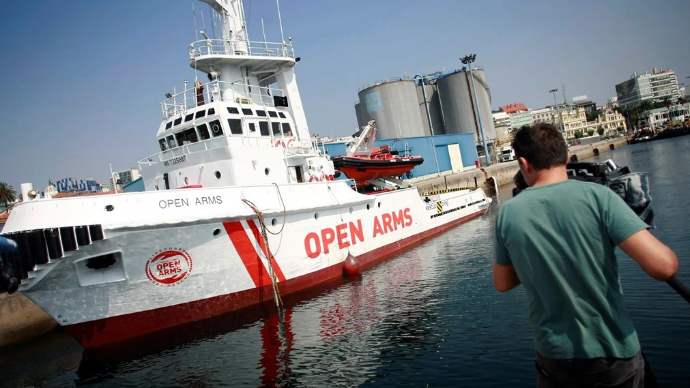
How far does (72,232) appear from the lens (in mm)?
8031

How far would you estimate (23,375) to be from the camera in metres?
8.65

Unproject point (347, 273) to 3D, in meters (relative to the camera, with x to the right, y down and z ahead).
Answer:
(0.06, 2.42, 12.73)

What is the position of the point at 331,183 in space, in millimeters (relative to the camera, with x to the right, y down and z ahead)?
(-432, -346, 13203)

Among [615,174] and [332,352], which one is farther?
[332,352]

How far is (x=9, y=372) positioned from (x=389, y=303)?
839 centimetres

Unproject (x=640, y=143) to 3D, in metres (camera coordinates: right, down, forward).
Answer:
(50.37, -8.61, 71.06)

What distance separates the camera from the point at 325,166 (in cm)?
1451

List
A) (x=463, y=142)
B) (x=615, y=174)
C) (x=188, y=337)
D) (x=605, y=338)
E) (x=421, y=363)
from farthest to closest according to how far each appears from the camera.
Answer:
(x=463, y=142)
(x=188, y=337)
(x=421, y=363)
(x=615, y=174)
(x=605, y=338)

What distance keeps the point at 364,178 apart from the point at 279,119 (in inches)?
315

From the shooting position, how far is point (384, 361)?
6.51 m

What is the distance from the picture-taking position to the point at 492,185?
37.2 meters

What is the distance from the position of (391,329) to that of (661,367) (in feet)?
13.5

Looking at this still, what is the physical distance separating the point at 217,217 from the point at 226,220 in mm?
318

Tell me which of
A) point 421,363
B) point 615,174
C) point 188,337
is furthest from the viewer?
point 188,337

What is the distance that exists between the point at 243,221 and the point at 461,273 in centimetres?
579

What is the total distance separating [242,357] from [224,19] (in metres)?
12.6

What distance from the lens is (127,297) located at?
8.75 m

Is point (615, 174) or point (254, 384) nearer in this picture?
point (615, 174)

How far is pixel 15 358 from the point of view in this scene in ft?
33.1

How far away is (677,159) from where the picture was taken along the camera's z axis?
30828 mm

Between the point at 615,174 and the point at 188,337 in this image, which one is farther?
the point at 188,337

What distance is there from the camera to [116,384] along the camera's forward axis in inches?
280
